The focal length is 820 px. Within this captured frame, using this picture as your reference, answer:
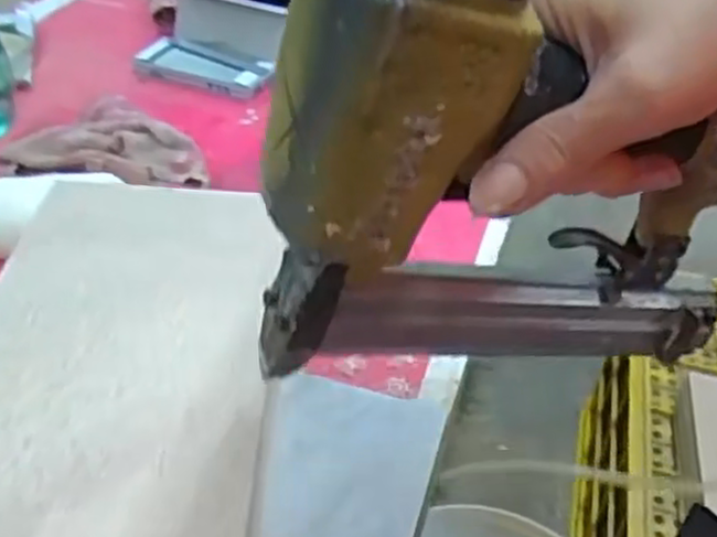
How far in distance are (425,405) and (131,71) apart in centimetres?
47.4

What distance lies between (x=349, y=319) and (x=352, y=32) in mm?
116

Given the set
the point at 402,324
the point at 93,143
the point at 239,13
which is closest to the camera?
the point at 402,324

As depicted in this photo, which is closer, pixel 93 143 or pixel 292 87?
pixel 292 87

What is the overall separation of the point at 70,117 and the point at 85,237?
1.210 ft

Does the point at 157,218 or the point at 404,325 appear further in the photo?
the point at 157,218

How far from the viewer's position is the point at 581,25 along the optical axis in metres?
0.26

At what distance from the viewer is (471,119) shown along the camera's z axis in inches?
9.14

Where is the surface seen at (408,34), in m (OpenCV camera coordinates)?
(0.013, -0.059, 0.207)

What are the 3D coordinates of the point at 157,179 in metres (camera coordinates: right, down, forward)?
(-0.151, -0.067, 0.619)

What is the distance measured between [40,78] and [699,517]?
2.074 ft

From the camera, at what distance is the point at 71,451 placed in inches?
11.55

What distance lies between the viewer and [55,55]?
0.76 m

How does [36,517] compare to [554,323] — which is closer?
[36,517]

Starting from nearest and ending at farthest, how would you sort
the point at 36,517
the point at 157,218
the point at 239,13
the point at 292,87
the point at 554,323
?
the point at 292,87, the point at 36,517, the point at 554,323, the point at 157,218, the point at 239,13

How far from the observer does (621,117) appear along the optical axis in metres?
0.24

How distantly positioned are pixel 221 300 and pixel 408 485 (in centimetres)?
13.1

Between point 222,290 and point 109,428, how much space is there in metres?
0.09

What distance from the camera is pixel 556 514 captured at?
3.958 ft

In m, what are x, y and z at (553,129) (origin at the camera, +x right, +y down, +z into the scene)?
(0.059, -0.042, 0.249)

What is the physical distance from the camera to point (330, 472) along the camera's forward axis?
406mm

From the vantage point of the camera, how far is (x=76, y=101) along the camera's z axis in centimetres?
72.2

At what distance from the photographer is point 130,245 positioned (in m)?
0.39
